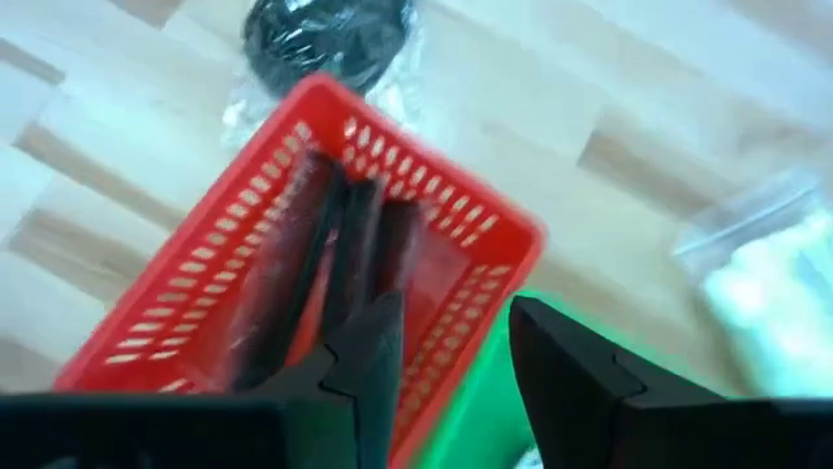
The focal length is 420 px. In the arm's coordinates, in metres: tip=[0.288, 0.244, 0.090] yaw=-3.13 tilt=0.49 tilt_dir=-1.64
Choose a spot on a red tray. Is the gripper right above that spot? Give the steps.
Red tray: pixel (391, 261)
Going straight down, the gripper lands at: (430, 300)
Error right in the image: about -0.019 m
Error up in the image: about 0.018 m
Image right, in the arm's axes = (cos(yaw), sin(yaw)) = (cos(-3.13), sin(-3.13)) = (-1.000, -0.012)
Image up, in the arm's axes = (-sin(yaw), cos(yaw)) = (0.012, -1.000)
Move = error right * image right + error up * image up = -0.019 * (-1.000, -0.012) + 0.018 * (0.012, -1.000) = (0.019, -0.018) m
Goal = tip + move = (0.288, 0.244) + (0.019, -0.018) = (0.307, 0.226) m
Distance to move = sqrt(0.019^2 + (-0.018)^2) = 0.026 m
Lined up (within 0.02 m)? 0.026 >= 0.02, so no
